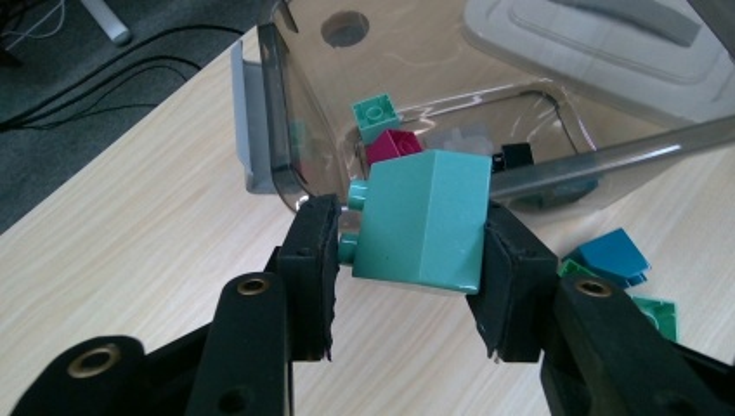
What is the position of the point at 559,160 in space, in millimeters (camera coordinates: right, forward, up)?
(79, 153, 19)

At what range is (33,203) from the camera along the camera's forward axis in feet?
3.768

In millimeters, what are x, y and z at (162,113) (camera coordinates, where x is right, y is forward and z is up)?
(-200, 368, 93)

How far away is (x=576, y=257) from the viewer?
9.45 inches

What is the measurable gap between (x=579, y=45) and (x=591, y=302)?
0.333 metres

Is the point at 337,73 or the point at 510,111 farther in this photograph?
the point at 337,73

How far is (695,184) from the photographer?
27.0 cm

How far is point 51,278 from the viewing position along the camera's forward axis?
310 mm

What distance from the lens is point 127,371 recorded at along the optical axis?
0.178ft

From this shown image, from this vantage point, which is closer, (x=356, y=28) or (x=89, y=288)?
(x=89, y=288)

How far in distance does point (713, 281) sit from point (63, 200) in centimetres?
51.8

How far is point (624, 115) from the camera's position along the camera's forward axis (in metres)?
0.300

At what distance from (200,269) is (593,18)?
0.398 meters

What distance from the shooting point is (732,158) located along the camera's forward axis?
0.275m

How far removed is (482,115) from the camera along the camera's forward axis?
0.315 metres

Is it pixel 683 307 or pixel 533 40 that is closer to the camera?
pixel 683 307

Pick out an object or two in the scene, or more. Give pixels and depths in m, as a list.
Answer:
- raised bin handle (607,156): 0.150 m
- magenta block (394,148): 0.284 m
- small teal block (375,118): 0.295 m

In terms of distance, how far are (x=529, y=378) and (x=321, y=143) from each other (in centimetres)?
20.5
